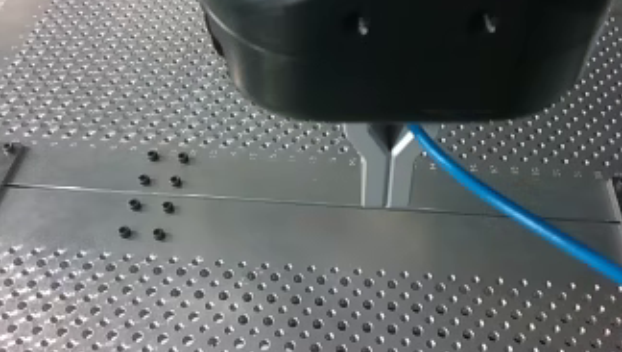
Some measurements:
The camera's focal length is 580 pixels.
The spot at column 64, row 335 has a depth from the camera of 471 mm.
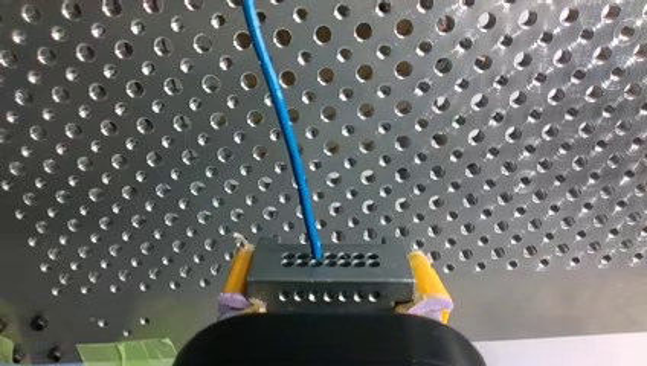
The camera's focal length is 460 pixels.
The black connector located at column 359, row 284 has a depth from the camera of 110 mm.
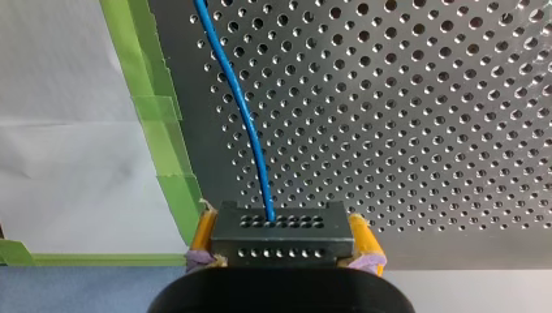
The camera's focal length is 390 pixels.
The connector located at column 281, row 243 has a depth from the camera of 115 mm.
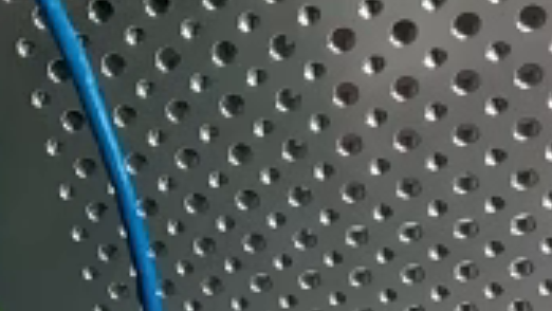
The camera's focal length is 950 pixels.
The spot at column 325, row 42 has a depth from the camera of 331 mm.
